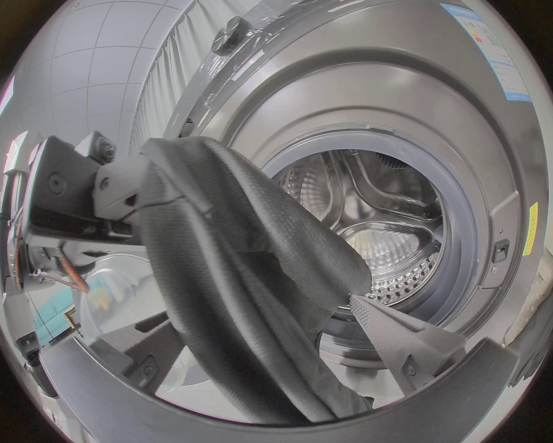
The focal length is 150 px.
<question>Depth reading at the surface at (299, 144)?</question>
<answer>13.8cm</answer>
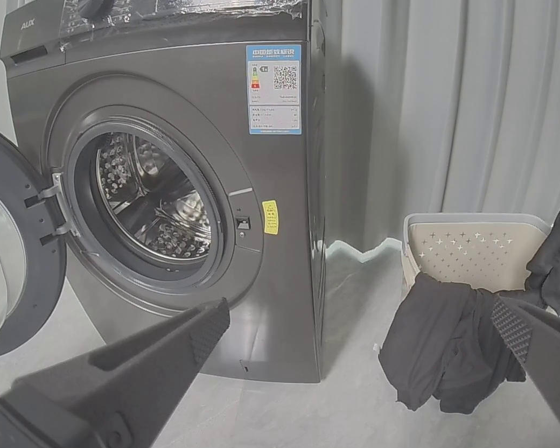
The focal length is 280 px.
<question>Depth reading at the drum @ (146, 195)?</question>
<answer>83.0cm</answer>
